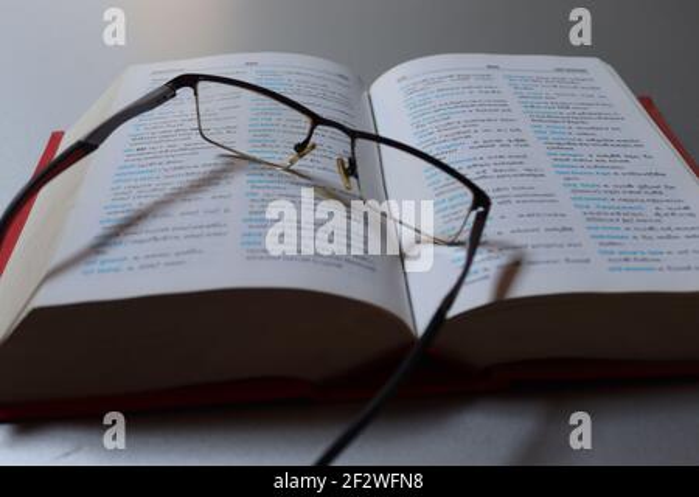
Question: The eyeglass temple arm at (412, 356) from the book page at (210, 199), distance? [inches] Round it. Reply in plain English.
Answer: In the real scene, the eyeglass temple arm at (412, 356) and the book page at (210, 199) are separated by 4 inches, point to point.

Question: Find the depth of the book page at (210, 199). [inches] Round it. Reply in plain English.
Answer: From the viewpoint of this photo, the book page at (210, 199) is 18 inches away.

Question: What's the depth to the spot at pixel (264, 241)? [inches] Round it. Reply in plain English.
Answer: The range from the camera to the spot at pixel (264, 241) is 17 inches.

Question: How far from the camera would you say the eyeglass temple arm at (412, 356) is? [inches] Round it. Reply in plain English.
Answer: The eyeglass temple arm at (412, 356) has a depth from the camera of 16 inches.

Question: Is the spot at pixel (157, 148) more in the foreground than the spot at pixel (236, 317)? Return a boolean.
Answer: false

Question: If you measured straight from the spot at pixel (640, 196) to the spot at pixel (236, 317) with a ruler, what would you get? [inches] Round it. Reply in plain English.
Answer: The distance of the spot at pixel (640, 196) from the spot at pixel (236, 317) is about 7 inches.

